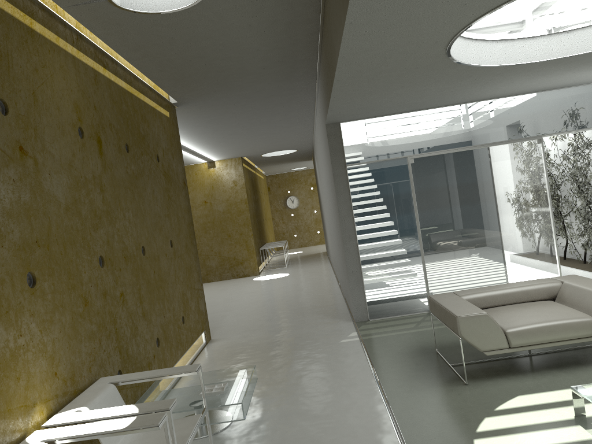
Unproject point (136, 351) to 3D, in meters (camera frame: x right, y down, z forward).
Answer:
(-1.36, 1.11, 4.39)

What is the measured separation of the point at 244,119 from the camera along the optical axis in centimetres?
888

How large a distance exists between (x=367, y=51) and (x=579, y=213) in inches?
209

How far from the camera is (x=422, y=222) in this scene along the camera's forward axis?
685 cm

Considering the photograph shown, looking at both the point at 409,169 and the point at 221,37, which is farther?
the point at 409,169

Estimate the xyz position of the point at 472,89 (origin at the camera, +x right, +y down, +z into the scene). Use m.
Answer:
(2.04, -1.54, 5.94)

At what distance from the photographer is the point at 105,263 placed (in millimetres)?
4016

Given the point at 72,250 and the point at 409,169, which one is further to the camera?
the point at 409,169

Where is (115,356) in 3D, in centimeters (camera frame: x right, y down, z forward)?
(-139, 104, 394)

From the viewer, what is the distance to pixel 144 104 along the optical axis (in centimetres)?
572

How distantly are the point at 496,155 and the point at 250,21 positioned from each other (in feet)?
13.0

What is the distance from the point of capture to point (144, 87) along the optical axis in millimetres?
5827

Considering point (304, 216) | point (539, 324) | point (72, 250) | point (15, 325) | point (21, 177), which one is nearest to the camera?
point (15, 325)

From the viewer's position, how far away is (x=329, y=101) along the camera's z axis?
217 inches

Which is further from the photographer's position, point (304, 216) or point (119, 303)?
point (304, 216)

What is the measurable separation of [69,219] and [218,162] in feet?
35.1

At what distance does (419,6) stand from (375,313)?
466 cm

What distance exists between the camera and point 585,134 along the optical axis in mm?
7734

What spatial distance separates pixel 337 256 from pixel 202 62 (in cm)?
485

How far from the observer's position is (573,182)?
304 inches

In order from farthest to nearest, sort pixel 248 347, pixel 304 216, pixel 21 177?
pixel 304 216, pixel 248 347, pixel 21 177

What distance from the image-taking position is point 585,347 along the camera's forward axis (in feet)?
15.3

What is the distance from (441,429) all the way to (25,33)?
3.80 metres
